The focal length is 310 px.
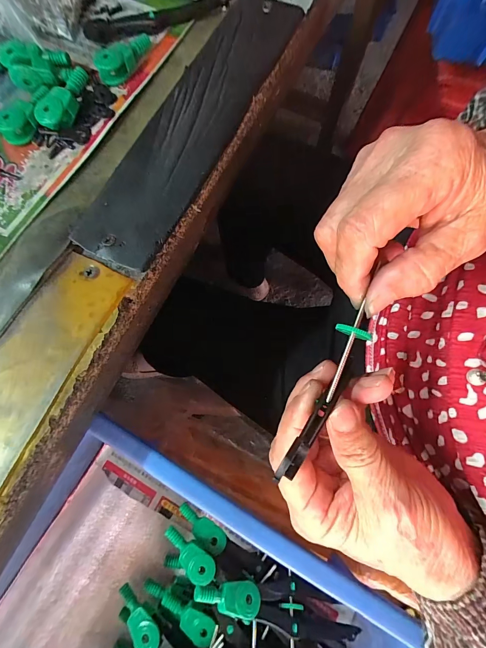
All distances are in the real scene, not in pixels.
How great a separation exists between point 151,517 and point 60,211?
0.245 m

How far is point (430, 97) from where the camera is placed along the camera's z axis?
1.641 feet

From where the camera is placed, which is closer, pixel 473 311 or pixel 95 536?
pixel 473 311

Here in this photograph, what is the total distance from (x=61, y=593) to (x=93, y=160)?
33.2cm

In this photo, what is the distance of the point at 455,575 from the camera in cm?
14.6

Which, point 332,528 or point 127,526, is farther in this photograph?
point 127,526

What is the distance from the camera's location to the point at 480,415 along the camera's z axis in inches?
7.16

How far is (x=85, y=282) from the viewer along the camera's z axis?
0.590 ft

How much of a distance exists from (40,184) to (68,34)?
134 mm

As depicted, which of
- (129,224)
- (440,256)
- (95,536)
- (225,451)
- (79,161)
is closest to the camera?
(440,256)

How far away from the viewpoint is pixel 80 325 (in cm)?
17.4

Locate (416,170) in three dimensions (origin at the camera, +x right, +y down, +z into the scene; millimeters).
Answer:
(66, -59, 117)

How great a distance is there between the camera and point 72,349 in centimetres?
16.9

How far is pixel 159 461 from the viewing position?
8.27 inches

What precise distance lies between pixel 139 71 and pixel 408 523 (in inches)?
12.75

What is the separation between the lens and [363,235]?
12.6cm

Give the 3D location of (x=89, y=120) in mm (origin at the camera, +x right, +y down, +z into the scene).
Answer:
(-104, -138, 208)

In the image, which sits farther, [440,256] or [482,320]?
[482,320]

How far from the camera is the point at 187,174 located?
19.0 centimetres

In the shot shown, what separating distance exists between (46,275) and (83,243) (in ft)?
0.096

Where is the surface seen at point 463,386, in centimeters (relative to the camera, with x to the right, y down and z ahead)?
(13.7, 3.9, 19.1)

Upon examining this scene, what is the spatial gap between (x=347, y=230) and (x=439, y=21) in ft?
1.410

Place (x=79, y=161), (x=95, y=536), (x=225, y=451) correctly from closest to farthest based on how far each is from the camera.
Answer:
1. (x=79, y=161)
2. (x=95, y=536)
3. (x=225, y=451)
